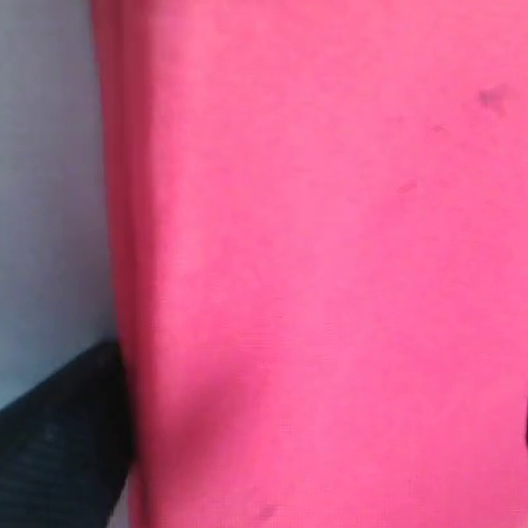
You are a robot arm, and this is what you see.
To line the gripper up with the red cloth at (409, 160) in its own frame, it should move 0.016m to the right and 0.034m up.
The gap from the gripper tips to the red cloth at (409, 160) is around 0.054m.
